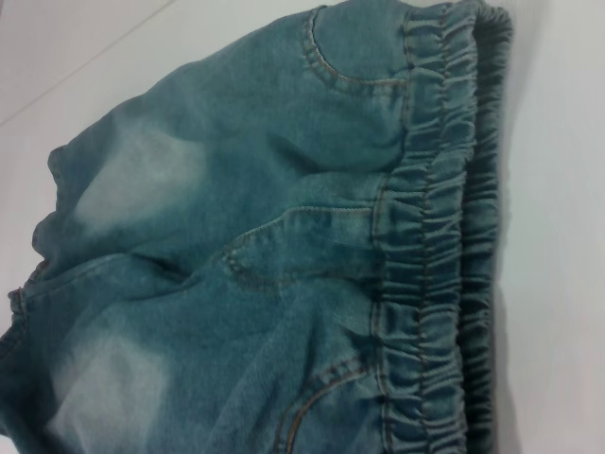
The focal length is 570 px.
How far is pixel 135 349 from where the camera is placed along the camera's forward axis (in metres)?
0.424

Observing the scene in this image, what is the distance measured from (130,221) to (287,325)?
24.0cm

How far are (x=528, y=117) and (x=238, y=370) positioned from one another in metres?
0.221

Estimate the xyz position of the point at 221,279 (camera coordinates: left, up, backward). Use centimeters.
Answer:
(5.7, -3.4, -37.9)

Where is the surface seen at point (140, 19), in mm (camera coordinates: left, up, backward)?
(170, 211, -583)

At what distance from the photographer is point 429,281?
0.273m

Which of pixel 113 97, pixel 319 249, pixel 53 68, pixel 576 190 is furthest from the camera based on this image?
pixel 53 68

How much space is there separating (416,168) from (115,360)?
0.286 m

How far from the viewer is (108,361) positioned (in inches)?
17.66

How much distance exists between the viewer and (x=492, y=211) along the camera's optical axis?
270 mm

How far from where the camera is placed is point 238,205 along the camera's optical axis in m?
0.394

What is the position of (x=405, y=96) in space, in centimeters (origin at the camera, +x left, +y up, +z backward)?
(-5.1, 6.9, -30.3)

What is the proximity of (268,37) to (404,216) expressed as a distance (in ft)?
0.540

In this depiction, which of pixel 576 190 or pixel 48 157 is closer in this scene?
pixel 576 190

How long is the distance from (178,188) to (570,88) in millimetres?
294

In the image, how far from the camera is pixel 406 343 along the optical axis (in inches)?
10.59

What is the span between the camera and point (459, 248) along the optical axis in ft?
0.885

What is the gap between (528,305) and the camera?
252mm

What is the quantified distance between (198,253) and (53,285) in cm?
20.8

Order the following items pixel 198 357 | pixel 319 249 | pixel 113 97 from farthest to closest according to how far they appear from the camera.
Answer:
pixel 113 97
pixel 198 357
pixel 319 249

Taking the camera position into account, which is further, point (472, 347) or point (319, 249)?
point (319, 249)

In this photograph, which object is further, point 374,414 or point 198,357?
point 198,357

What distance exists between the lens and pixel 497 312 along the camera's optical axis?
0.855ft
